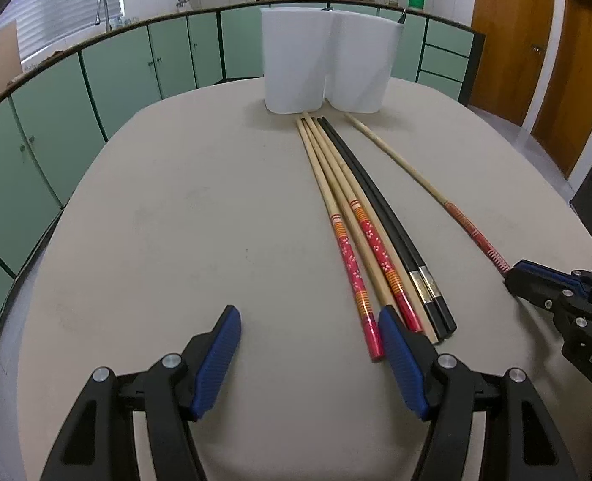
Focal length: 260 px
[INFO] less depth (the spot at [286, 381] vs the spot at [229, 64]): the spot at [286, 381]
[INFO] the spot at [104, 315] depth: 119 millimeters
[INFO] deeper object, the spot at [156, 112] vs the spot at [150, 247]: the spot at [156, 112]
[INFO] Distance (the spot at [229, 64], the spot at [150, 247]): 2444 millimeters
[INFO] the spot at [407, 103] camera range: 309 millimeters
[INFO] the spot at [388, 288] camera distance: 126 millimeters
